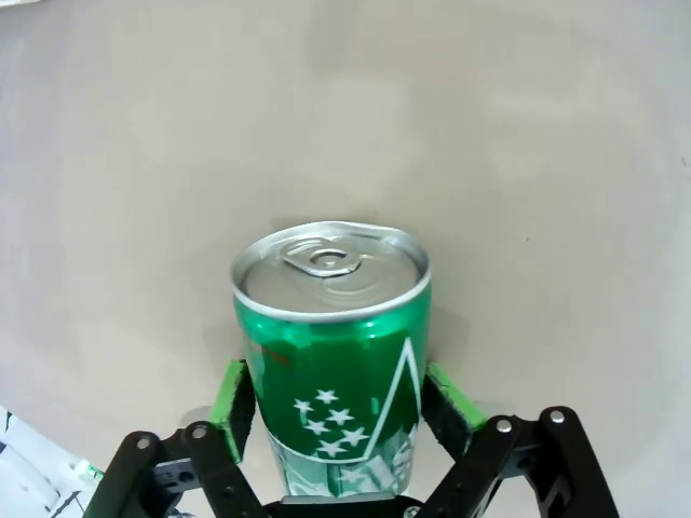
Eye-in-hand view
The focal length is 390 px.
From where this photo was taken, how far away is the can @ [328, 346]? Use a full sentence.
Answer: The can @ [328, 346] sits 87 mm from the camera.
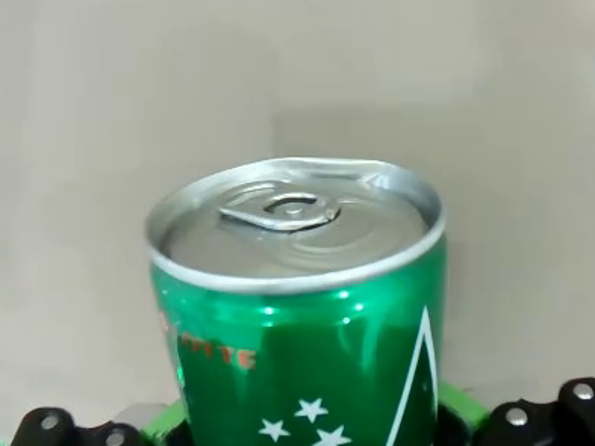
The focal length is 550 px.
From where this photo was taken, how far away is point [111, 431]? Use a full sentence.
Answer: Point [111, 431] sits 103 mm from the camera.
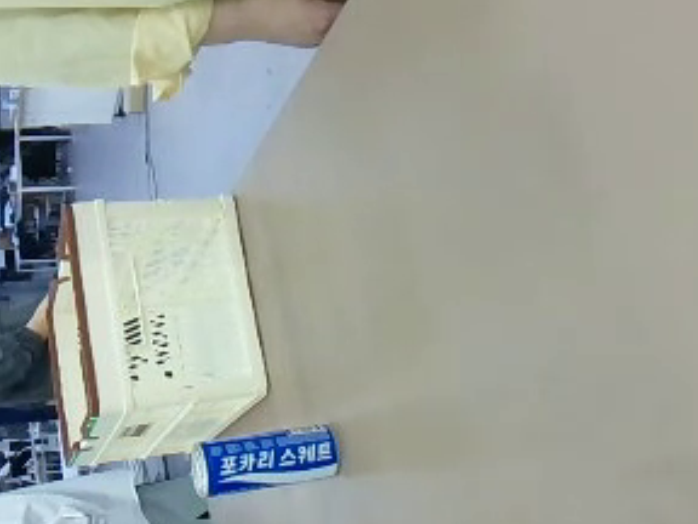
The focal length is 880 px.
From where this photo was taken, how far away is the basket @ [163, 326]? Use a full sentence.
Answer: The basket @ [163, 326] sits 949 mm from the camera.
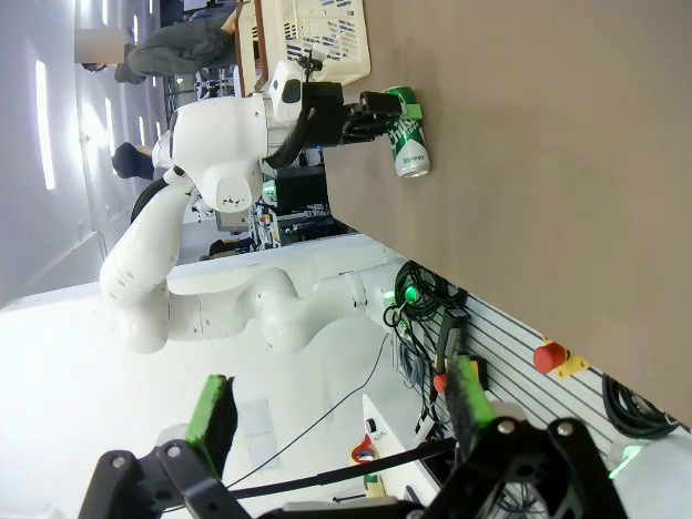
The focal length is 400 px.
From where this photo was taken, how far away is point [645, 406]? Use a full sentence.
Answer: Point [645, 406] sits 370 mm from the camera.
